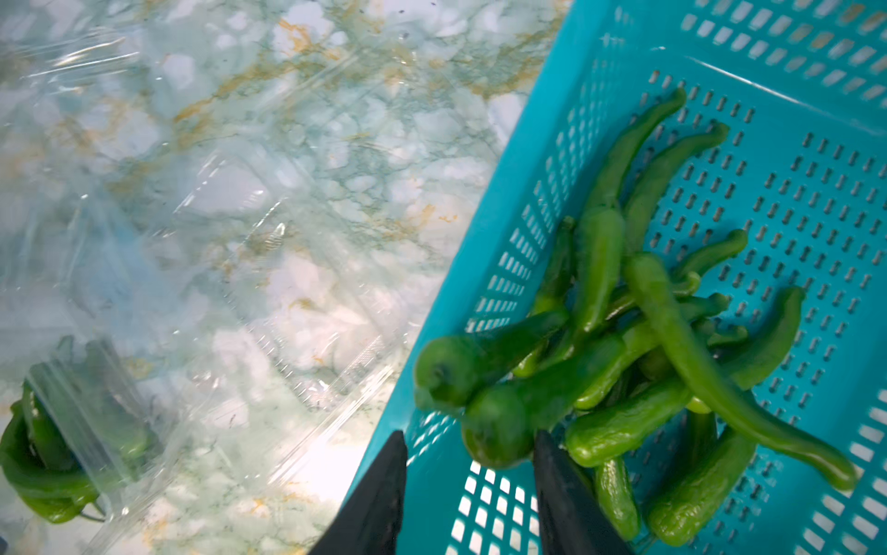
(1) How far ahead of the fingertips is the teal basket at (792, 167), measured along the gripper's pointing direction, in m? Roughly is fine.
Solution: approx. 0.13 m
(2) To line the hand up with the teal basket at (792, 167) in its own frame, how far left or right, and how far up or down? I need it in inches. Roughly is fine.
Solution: right by 8 in, then up by 2 in
